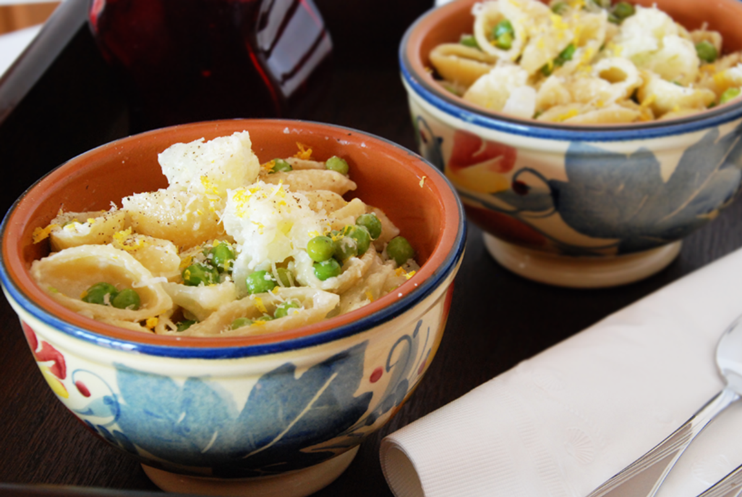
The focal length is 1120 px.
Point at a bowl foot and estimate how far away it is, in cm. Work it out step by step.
Pixel: (580, 264)
Edges: (496, 260), (669, 263)
Apparent span = sqrt((669 - 496)**2 + (263 - 260)**2) = 173 px
Physical span ~ 6.6 cm
Distance from the camera = focal length * physical span / apparent span = 1120 * 6.6 / 173 = 42.7 cm
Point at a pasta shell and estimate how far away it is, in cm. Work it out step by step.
Pixel: (266, 305)
Edges: (166, 332), (338, 297)
Apparent span = sqrt((338 - 166)**2 + (332 - 297)**2) = 176 px
Physical span ~ 4.7 cm
Distance from the camera = focal length * physical span / apparent span = 1120 * 4.7 / 176 = 29.9 cm
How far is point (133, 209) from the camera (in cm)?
32.8
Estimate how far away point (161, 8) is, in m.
0.42
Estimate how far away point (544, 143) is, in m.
0.38
